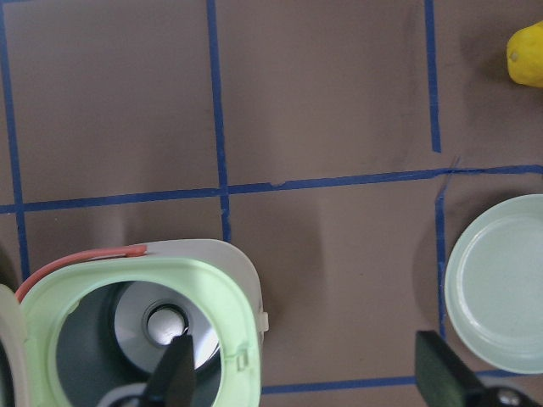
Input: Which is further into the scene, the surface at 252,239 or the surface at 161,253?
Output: surface at 252,239
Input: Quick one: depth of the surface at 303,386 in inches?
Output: 18.3
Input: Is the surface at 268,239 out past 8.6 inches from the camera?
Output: Yes.
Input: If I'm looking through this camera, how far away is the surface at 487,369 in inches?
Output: 18.0
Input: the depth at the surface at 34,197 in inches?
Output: 18.1
